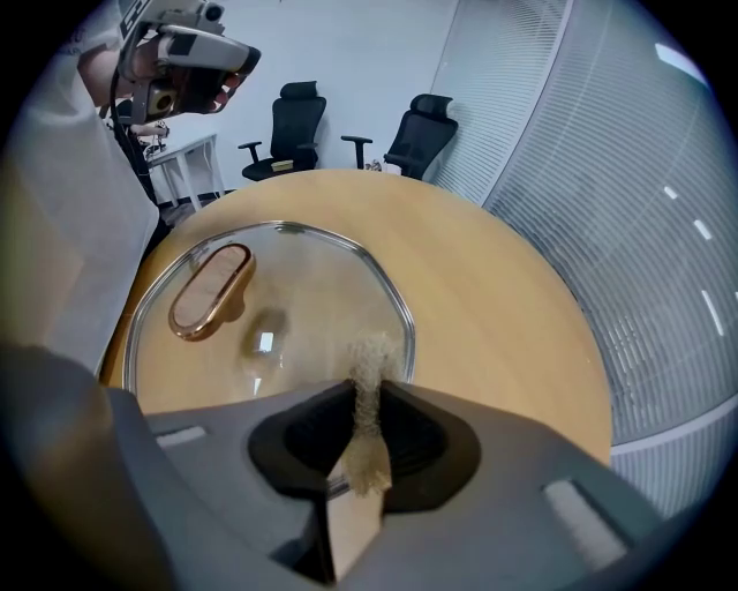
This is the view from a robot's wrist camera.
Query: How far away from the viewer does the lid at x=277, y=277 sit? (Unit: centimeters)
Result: ~18 centimeters
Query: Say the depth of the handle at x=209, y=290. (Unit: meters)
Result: ~0.08 meters
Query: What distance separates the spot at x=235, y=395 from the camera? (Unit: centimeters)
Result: ~11 centimeters
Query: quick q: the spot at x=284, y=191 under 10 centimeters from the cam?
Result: No
